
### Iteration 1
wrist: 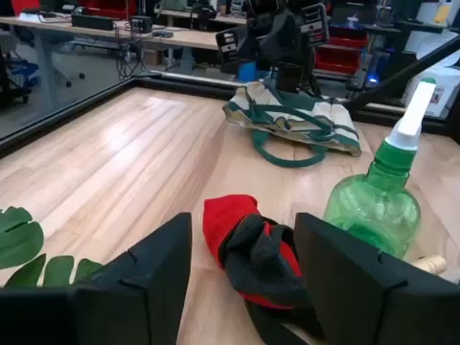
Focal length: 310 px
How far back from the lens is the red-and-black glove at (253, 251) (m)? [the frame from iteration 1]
approx. 0.23m

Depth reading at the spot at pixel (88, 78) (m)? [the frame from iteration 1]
approx. 3.64m


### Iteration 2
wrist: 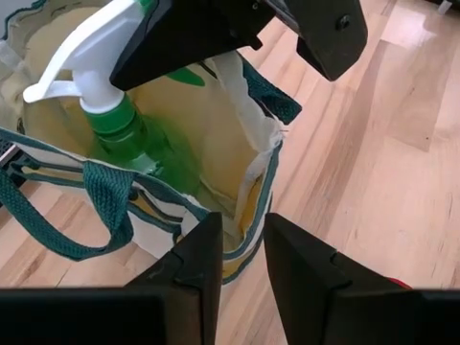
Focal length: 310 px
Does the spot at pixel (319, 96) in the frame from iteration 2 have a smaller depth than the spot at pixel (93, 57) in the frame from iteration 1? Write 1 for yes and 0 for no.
1

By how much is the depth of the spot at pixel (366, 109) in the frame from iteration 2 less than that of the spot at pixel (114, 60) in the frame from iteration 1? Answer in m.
4.23m

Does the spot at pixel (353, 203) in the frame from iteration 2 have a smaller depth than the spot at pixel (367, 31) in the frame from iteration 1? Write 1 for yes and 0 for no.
1

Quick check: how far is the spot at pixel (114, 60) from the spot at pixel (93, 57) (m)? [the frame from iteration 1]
approx. 0.36m

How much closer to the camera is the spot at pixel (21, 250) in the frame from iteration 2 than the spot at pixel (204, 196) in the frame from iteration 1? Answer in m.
0.12m

